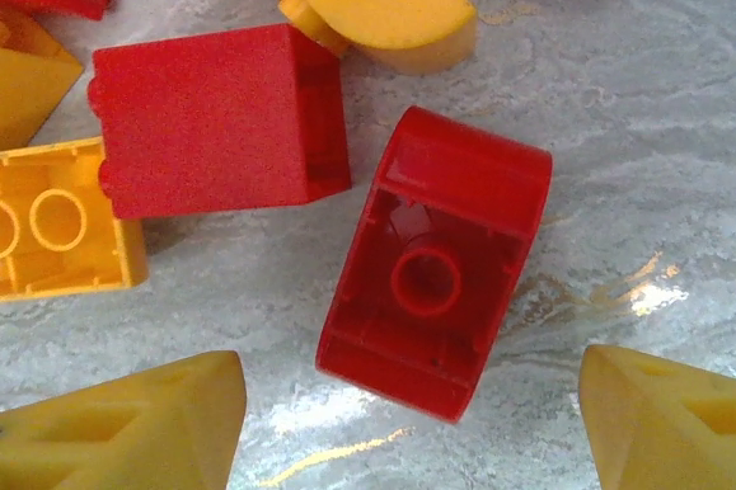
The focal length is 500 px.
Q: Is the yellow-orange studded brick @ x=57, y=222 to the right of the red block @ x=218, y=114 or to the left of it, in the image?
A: left
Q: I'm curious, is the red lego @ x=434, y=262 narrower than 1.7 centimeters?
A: no
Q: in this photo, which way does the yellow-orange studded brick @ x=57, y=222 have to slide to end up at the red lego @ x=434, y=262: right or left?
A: right
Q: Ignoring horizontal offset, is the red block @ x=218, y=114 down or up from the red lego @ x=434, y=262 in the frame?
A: up
